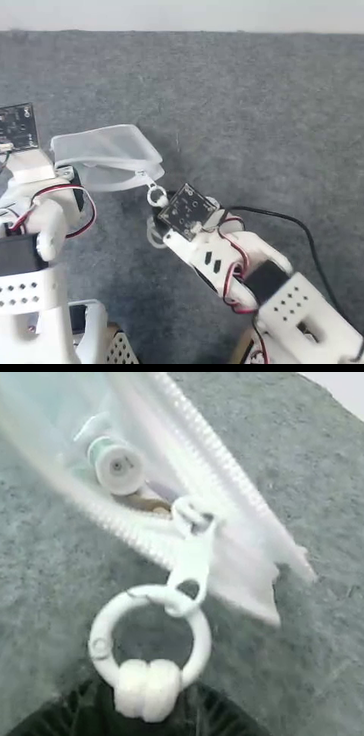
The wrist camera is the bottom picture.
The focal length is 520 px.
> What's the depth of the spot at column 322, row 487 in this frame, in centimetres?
42.2 cm.
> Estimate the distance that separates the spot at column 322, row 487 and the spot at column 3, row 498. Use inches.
Roughly 9.7 in.
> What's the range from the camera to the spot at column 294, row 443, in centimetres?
Roughly 44.6 cm from the viewpoint.
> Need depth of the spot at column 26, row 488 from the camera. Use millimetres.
The depth is 317 mm.
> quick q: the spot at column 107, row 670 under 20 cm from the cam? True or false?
true
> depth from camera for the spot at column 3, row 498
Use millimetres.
It's roughly 306 mm from the lens.
